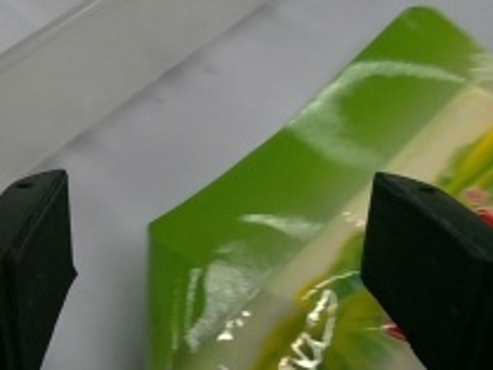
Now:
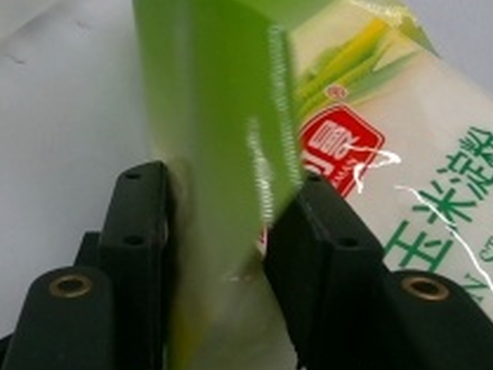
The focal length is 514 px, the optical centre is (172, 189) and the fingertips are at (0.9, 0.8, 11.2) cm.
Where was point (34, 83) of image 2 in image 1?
[172, 116]
